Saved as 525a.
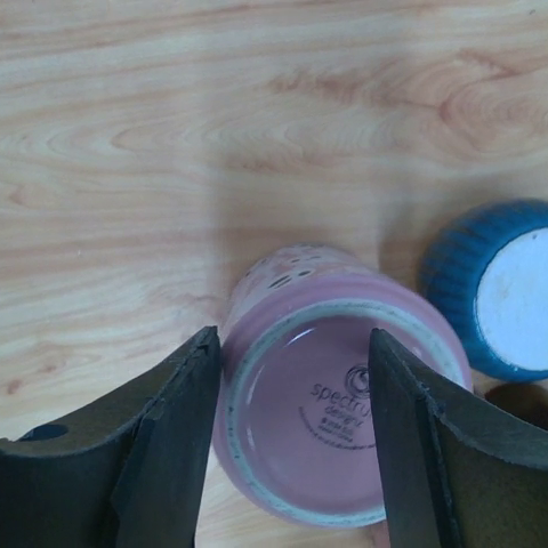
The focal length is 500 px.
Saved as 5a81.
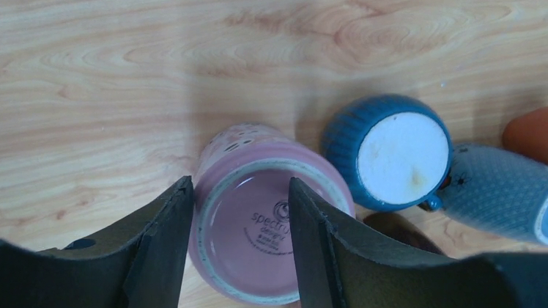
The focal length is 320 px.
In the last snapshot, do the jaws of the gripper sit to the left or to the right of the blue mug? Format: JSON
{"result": "left"}
